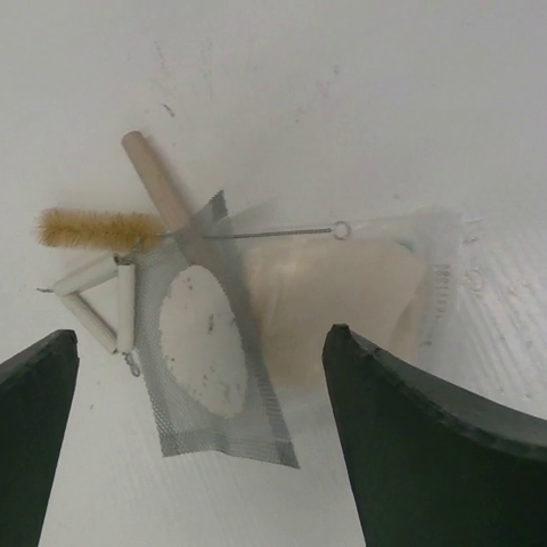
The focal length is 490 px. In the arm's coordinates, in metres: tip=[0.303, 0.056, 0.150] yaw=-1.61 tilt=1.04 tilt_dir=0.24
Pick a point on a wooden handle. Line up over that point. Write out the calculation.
Wooden handle: pixel (174, 213)
Going straight down, the gripper lands at: (298, 331)
Gap right in the picture: about -0.069 m
Gap up in the picture: about 0.067 m
Picture right, in the arm's axes = (cos(yaw), sin(yaw)) = (cos(-1.61), sin(-1.61)) = (-0.039, -0.999)
Picture up, in the arm's axes = (-sin(yaw), cos(yaw)) = (0.999, -0.039)
Move = gap right * picture right + gap up * picture up = -0.069 * (-0.039, -0.999) + 0.067 * (0.999, -0.039) = (0.070, 0.066) m
Goal = tip + move = (0.303, 0.056) + (0.070, 0.066) = (0.373, 0.122) m
Distance to move = sqrt(0.070^2 + 0.066^2) = 0.096 m
Lined up already (within 0.02 m)? 0.096 >= 0.02, so no
